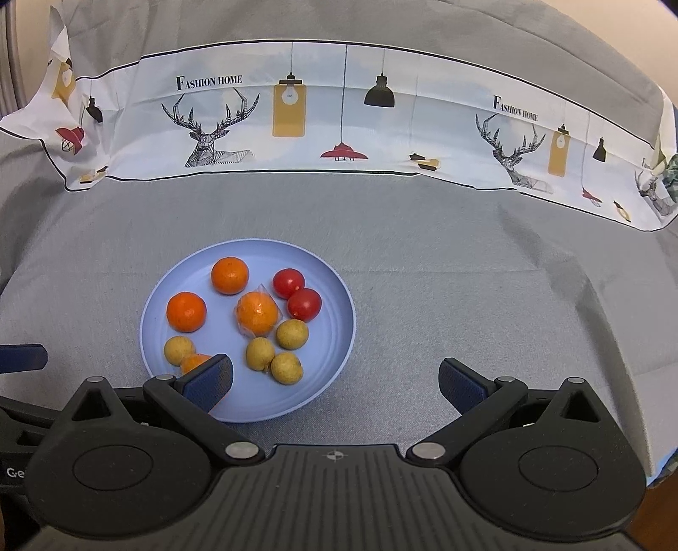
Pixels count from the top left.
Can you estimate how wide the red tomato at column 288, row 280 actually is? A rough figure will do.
32mm

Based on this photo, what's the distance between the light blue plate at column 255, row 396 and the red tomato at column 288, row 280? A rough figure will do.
117mm

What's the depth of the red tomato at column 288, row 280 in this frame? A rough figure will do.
310mm

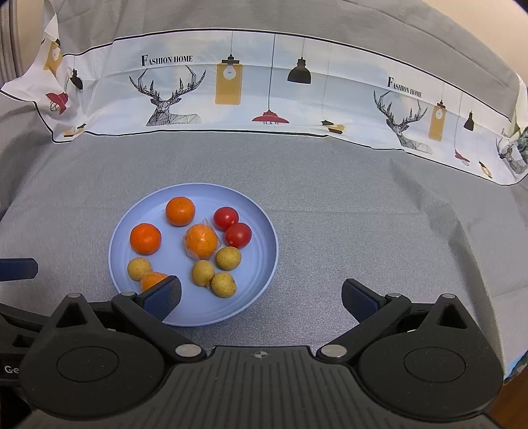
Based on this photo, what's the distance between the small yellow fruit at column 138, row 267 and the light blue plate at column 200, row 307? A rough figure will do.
83mm

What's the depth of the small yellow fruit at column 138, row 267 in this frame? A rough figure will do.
249mm

